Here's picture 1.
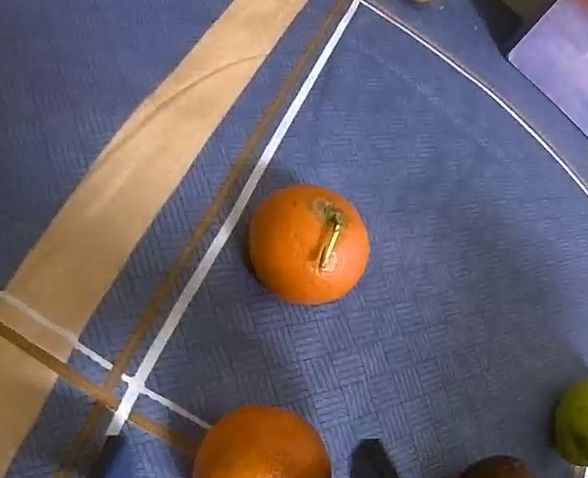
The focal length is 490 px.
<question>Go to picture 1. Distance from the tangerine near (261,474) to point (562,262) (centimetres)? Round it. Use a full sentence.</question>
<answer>Taking depth into account, point (562,262) and the tangerine near (261,474) are 20 cm apart.</answer>
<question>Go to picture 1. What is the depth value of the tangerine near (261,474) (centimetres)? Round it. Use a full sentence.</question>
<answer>Seen from the camera, the tangerine near (261,474) lies at a depth of 10 cm.</answer>
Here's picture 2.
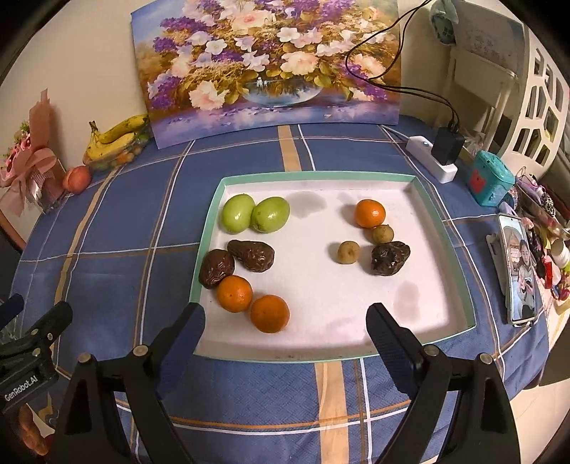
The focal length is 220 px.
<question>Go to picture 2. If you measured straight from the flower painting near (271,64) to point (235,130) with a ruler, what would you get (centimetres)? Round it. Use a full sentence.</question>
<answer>distance from the flower painting near (271,64) to point (235,130) is roughly 17 cm</answer>
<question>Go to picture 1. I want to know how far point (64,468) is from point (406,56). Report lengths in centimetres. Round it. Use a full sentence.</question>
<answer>The distance of point (64,468) from point (406,56) is about 23 cm.</answer>
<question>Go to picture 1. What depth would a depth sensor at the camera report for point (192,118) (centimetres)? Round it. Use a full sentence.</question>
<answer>The camera depth at point (192,118) is 16 cm.</answer>
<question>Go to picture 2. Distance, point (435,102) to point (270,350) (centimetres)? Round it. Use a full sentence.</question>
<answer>The estimated distance from point (270,350) to point (435,102) is 73 cm.</answer>
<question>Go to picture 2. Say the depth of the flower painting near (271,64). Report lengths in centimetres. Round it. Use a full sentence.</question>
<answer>In camera coordinates, the flower painting near (271,64) has a depth of 33 cm.</answer>
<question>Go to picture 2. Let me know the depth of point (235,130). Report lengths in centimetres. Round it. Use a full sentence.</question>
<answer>The camera sees point (235,130) at a depth of 43 cm.</answer>
